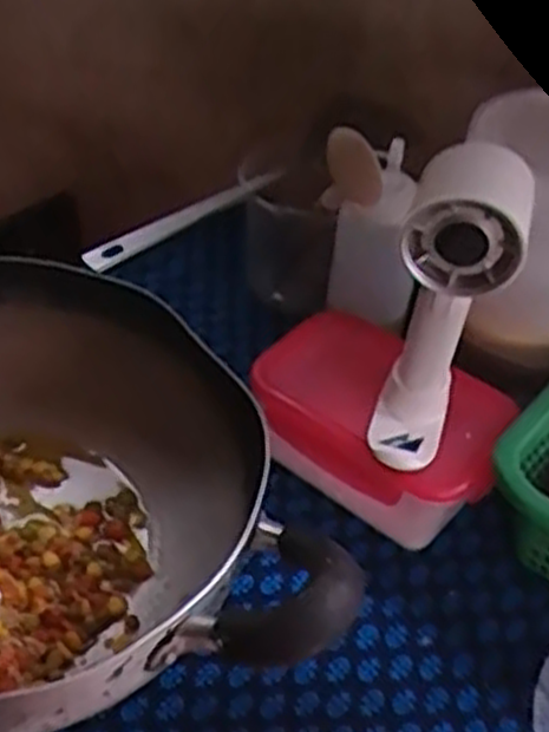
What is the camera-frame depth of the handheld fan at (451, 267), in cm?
49.2
